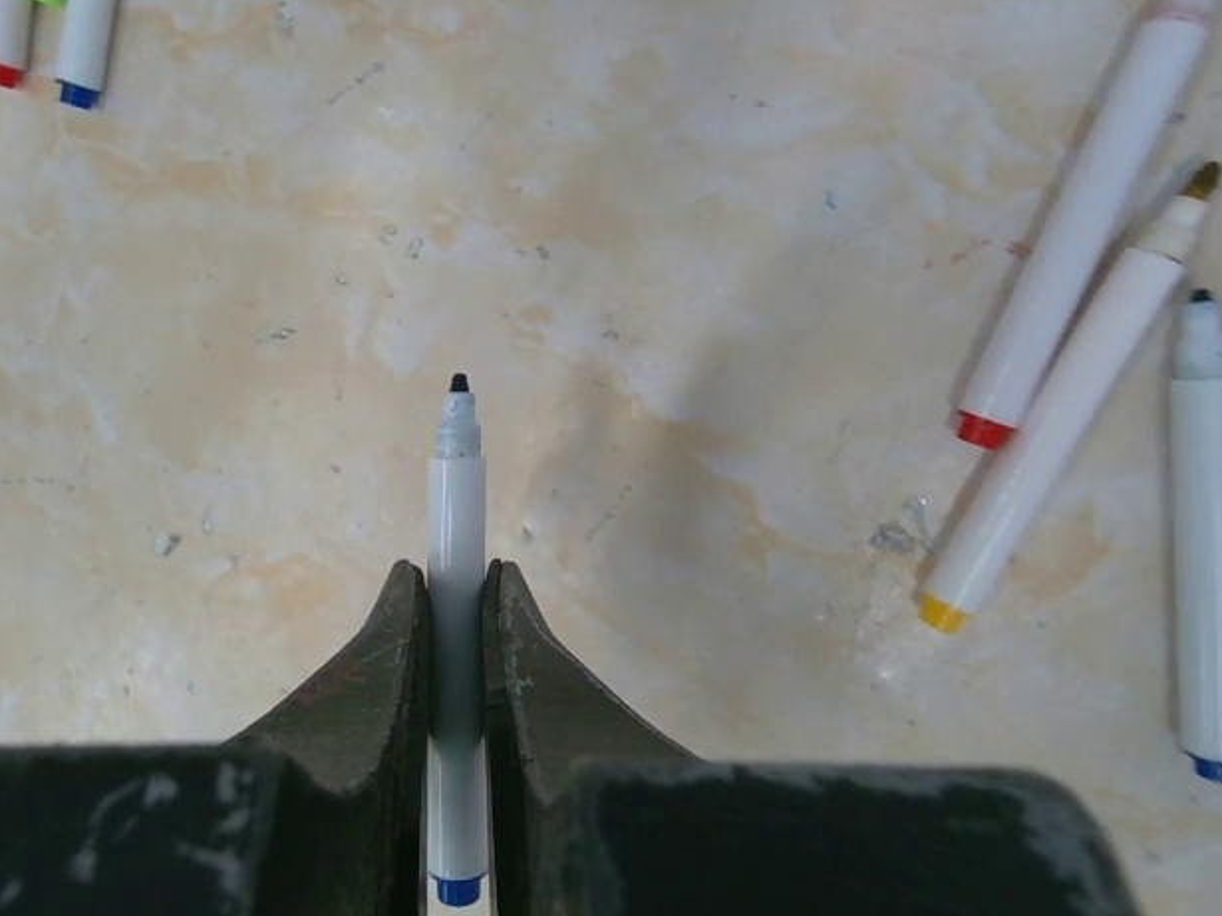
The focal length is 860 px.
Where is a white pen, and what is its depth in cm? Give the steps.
Pixel: (1205, 396)
Edge pixels: (1199, 291), (1219, 781)
Span in the image = √((1219 − 1199)² + (781 − 291)²) = 490 px
True span ≈ 8.6 cm
Depth = focal length × true span ÷ span in the image = 860 × 8.6 ÷ 490 = 15.1 cm
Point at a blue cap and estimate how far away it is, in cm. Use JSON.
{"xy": [82, 98], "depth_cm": 20.0}
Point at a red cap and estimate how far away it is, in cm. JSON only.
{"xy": [982, 432], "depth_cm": 15.0}
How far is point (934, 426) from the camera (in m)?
0.159
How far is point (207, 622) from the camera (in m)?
0.221
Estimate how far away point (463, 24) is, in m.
0.174
